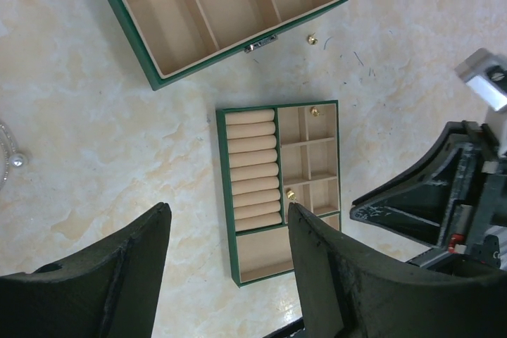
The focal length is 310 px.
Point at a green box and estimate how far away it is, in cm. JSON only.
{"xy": [305, 144], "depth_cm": 38.0}
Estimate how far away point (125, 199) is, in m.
0.34
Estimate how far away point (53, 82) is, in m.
0.30
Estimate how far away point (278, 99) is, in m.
0.38
